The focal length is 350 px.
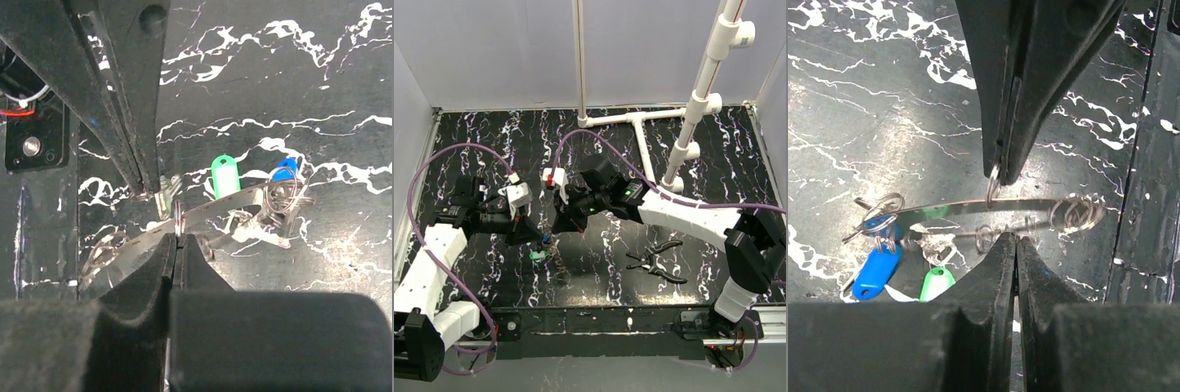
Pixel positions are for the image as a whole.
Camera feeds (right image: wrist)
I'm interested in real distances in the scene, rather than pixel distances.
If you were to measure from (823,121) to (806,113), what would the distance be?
0.043 feet

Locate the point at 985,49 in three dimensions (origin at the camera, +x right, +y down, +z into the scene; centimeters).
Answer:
(0.1, -4.2, 10.1)

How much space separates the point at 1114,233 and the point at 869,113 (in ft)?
0.79

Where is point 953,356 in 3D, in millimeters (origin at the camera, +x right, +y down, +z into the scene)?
(-3, 17, 39)

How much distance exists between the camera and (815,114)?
29.3 centimetres

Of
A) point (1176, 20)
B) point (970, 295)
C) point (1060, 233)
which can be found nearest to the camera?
point (970, 295)

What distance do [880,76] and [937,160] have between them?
0.09 metres

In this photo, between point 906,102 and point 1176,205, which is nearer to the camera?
point 906,102

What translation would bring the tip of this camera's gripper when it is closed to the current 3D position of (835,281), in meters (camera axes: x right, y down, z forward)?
(-0.121, 0.043, 0.118)

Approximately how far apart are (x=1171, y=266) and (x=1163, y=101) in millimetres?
184

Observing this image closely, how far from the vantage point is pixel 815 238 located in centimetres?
27.1

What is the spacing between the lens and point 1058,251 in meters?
0.31

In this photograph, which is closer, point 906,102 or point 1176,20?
point 906,102

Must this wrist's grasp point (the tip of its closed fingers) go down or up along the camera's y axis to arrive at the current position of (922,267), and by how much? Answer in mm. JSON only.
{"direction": "down", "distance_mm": 37}

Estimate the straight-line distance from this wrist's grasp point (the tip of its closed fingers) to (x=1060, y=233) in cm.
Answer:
17.3

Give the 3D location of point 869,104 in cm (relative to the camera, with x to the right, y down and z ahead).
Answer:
(-9.4, -7.6, 30.4)

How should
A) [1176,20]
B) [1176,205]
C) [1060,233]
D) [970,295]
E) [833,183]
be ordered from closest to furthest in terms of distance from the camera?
1. [970,295]
2. [833,183]
3. [1060,233]
4. [1176,205]
5. [1176,20]

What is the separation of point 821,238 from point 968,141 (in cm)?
13.9

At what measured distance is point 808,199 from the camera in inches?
10.90

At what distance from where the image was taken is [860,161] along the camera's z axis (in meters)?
0.29

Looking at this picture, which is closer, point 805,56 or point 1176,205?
point 805,56

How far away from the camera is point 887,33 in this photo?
1.061 feet

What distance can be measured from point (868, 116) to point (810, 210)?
3.44 inches

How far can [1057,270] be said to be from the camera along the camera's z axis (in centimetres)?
30.3

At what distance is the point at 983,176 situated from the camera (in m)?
0.31

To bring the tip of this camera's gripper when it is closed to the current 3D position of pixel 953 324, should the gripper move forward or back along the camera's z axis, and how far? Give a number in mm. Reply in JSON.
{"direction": "back", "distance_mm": 110}

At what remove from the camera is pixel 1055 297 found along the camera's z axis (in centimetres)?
7.9
